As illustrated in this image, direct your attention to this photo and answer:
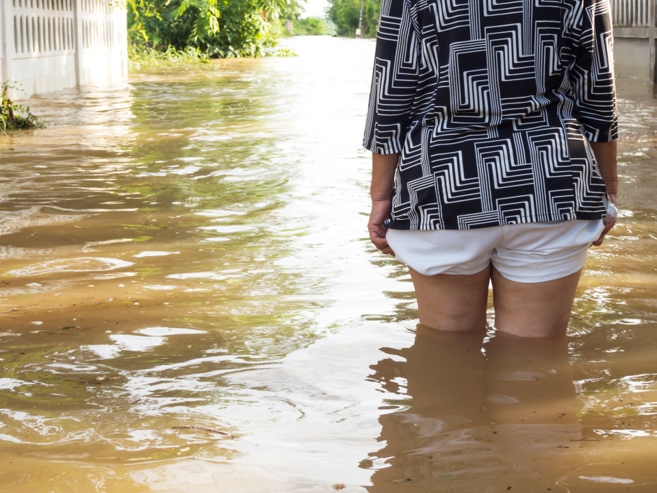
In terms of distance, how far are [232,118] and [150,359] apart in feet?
29.0

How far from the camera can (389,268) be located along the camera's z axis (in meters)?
4.64

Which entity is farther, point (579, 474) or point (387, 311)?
point (387, 311)

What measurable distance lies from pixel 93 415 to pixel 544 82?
167cm

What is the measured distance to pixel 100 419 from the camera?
2.71 metres

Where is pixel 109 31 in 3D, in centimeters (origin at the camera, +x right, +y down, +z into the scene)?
(-510, -502, 2086)

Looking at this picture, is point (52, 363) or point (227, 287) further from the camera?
point (227, 287)

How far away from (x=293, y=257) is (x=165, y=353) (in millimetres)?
1586

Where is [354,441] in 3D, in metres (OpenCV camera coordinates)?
(0.07, 0.56, 2.60)

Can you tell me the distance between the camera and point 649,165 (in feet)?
24.7

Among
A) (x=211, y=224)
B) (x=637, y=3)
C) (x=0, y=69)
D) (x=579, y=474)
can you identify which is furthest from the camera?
(x=637, y=3)

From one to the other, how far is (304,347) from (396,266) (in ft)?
4.37

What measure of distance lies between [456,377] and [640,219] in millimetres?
2995

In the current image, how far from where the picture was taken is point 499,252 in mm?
2733

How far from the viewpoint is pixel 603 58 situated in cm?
268

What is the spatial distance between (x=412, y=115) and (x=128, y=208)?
3.70m

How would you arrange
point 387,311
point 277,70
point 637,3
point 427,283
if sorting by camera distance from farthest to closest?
point 277,70
point 637,3
point 387,311
point 427,283

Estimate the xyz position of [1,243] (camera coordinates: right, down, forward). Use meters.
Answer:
(-1.85, -0.02, 5.05)

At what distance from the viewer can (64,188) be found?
6753 millimetres

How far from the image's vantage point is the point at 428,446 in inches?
100

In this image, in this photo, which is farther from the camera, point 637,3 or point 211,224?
point 637,3

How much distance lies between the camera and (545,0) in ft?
8.35

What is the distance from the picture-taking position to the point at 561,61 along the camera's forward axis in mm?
2620
